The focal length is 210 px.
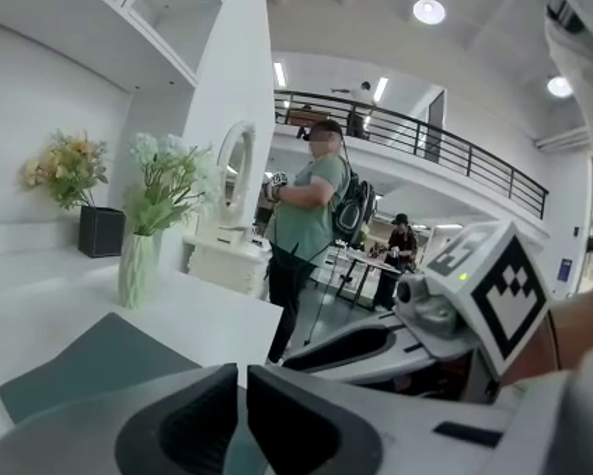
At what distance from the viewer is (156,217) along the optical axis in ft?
0.863

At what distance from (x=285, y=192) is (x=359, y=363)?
1.072 m

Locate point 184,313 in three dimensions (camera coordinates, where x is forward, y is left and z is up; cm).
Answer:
(32.3, 19.4, -13.4)

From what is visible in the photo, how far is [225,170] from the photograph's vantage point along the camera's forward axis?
1273mm

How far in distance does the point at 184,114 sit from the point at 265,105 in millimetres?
1714

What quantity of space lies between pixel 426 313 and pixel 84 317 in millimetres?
400

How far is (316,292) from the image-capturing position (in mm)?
3850

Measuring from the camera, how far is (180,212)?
0.961ft

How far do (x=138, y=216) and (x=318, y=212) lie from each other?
3.391 feet

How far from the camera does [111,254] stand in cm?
40.9

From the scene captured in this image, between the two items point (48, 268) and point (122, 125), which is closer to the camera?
point (48, 268)

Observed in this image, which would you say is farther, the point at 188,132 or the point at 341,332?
the point at 188,132

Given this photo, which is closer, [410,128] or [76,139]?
[76,139]

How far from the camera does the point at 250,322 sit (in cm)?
37.9

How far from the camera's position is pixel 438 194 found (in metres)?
4.257

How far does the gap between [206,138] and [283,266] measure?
0.849 meters

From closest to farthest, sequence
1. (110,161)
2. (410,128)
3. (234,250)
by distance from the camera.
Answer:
(110,161) → (234,250) → (410,128)

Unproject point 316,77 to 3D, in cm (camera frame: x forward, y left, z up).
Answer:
(456.2, -61.8, 375.1)

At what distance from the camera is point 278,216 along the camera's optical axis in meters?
1.279

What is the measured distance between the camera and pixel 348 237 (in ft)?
4.403

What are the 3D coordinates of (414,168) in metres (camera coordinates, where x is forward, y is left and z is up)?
(4.132, -2.367, 1.372)

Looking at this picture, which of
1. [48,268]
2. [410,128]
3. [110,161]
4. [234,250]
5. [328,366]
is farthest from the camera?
[410,128]

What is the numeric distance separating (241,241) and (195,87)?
3.065 feet
